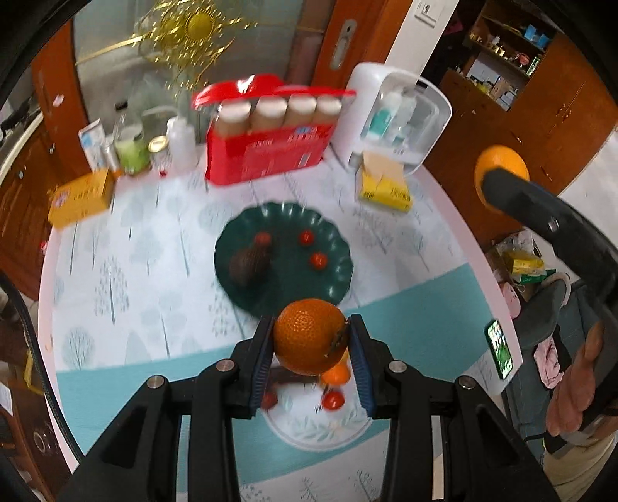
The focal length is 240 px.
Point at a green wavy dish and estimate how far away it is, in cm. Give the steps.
Pixel: (290, 279)
Opposite edges: (215, 269), (348, 245)
Span in the image = √((348 - 215)² + (269 - 245)²) = 135 px
True span ≈ 24.2 cm
Depth = focal length · true span / span in the image = 240 · 24.2 / 135 = 43.0 cm
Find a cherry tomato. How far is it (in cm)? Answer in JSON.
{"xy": [333, 399], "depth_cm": 30.7}
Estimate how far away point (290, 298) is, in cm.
39.1
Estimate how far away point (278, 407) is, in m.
0.307
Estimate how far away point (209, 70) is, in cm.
38.1
